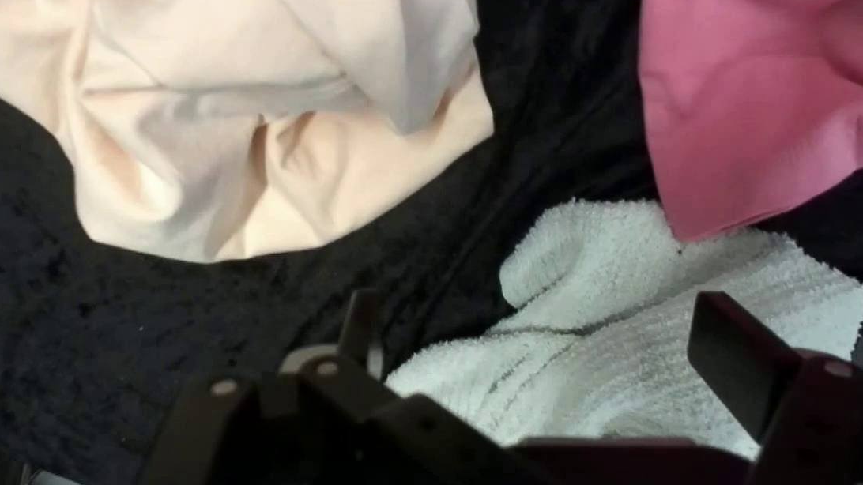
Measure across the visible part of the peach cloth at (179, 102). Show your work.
Real size ≈ 18.4 cm
Edge pixels: (9, 102), (488, 102)
Apparent size = 488 - 9 = 479 px
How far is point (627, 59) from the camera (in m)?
0.235
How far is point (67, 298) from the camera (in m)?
0.298
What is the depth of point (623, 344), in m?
0.252
